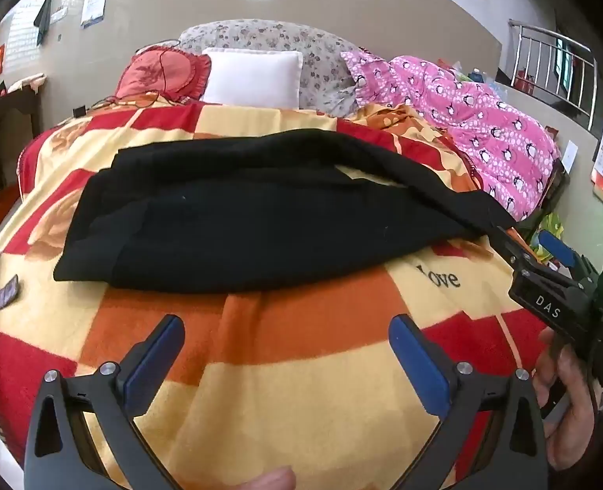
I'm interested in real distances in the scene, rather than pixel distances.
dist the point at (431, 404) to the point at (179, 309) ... 0.138 m
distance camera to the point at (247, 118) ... 0.342 m
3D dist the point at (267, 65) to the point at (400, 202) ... 0.799 m
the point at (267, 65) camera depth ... 0.716 m
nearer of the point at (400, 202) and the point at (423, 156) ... the point at (400, 202)
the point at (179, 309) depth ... 0.129 m
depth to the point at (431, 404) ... 0.061 m
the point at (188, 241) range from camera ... 0.155 m
